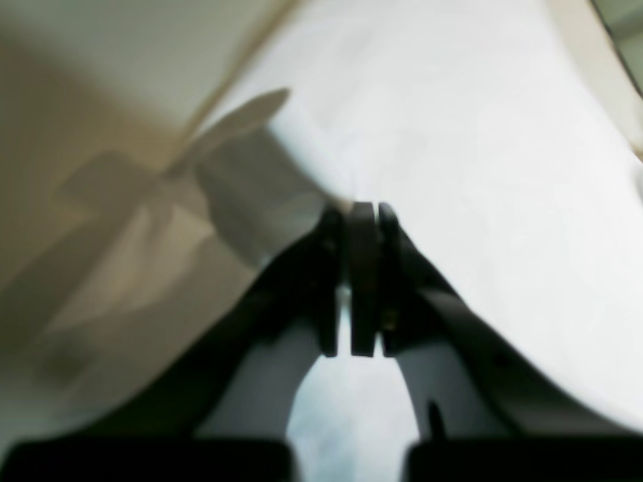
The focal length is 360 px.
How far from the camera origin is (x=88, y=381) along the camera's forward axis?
11.6cm

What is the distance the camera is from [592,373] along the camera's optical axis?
244mm

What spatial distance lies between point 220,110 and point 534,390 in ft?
0.459

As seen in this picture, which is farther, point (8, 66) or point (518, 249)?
point (518, 249)

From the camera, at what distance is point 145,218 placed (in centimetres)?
12.9

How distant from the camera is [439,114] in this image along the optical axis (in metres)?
0.222

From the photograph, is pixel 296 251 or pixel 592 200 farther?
pixel 592 200

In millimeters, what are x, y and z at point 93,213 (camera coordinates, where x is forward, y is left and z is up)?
(121, 71, 9)

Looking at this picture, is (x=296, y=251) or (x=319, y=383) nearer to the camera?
(x=296, y=251)

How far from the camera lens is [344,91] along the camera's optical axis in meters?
0.182

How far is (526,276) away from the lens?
23.2 cm

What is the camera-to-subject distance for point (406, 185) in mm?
194

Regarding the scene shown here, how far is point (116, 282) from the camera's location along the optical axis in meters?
0.123

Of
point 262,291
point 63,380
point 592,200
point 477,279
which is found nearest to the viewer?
point 262,291

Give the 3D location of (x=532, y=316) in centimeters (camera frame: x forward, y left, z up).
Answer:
(22.5, -13.8, -4.9)

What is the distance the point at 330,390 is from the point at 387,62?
0.578ft

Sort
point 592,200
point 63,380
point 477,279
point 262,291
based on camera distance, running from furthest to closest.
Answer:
point 592,200 > point 477,279 > point 63,380 > point 262,291

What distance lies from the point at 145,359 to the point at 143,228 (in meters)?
0.043

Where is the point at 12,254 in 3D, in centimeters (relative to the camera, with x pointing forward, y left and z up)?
(11.0, 8.7, -0.4)

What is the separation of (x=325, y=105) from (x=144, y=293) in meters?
0.112

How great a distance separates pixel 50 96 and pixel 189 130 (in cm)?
4.1

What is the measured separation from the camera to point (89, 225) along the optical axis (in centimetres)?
12.0
